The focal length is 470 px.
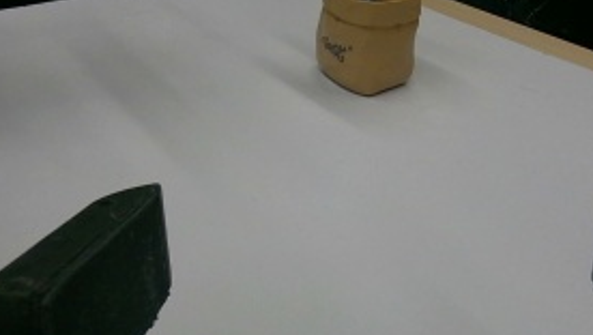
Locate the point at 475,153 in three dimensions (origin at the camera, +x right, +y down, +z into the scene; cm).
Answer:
(12.2, -0.9, 30.6)

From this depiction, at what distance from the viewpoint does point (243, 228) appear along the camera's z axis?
25.8cm

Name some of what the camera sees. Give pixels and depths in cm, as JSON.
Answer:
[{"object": "cup", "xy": [368, 31], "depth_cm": 33.9}]

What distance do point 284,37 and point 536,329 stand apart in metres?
0.355

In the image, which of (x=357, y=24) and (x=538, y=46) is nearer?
(x=357, y=24)

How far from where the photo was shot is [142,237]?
8.3 cm

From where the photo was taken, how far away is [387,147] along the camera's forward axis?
0.314 m

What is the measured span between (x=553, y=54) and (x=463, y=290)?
366 millimetres

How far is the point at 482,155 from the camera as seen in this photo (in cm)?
30.4

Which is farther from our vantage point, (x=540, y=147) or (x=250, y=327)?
(x=540, y=147)

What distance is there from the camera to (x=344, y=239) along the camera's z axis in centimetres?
24.9

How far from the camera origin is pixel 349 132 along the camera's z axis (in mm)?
331

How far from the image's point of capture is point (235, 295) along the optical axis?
22.3cm

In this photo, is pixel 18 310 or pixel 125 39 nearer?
pixel 18 310

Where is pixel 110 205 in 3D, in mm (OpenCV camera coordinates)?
(-32, 7, 85)

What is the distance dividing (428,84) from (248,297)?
24.9 centimetres

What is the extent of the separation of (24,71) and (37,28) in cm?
9.6

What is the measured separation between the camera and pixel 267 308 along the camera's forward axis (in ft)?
0.710
